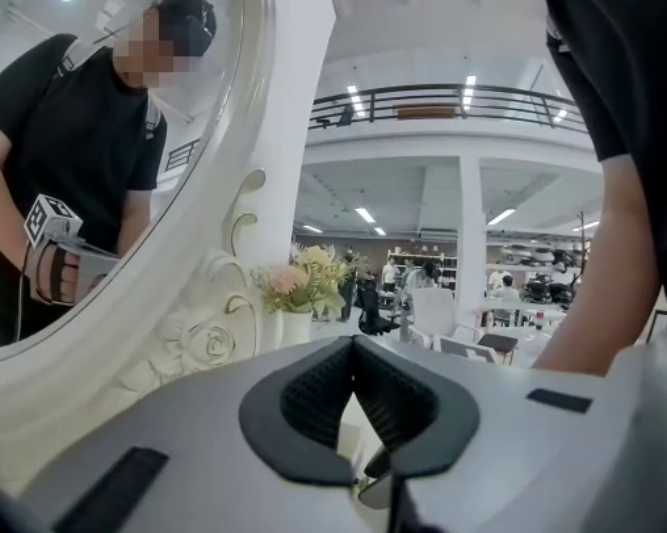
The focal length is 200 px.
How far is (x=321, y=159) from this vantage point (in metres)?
2.509

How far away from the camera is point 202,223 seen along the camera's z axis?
0.185 meters

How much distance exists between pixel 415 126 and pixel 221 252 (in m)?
2.623

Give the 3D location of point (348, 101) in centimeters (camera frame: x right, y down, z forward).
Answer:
(19.2, -266.0, 256.9)

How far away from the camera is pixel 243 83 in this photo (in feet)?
0.613

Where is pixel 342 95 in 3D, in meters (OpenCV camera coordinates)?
(0.080, -2.773, 2.536)

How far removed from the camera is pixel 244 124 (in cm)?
20.6

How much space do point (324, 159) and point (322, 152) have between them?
118mm

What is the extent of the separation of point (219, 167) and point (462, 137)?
2.631m

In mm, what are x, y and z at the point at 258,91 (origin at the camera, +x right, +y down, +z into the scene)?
(-111, -238, 207)

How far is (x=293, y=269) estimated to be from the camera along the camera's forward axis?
0.340 m

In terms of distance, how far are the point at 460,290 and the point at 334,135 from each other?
250.4cm

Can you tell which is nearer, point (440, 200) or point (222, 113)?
point (222, 113)

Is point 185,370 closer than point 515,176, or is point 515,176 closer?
point 185,370

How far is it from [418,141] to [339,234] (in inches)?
119.25

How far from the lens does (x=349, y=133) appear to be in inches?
89.69

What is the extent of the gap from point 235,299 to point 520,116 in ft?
12.667

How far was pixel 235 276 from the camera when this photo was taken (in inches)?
9.67

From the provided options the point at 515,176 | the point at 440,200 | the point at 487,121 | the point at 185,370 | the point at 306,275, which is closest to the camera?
the point at 185,370

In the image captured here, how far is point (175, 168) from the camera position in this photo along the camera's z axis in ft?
0.564

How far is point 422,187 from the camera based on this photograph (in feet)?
9.962

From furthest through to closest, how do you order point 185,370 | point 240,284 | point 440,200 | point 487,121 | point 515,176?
point 440,200, point 515,176, point 487,121, point 240,284, point 185,370

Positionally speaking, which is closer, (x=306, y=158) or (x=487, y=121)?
(x=487, y=121)
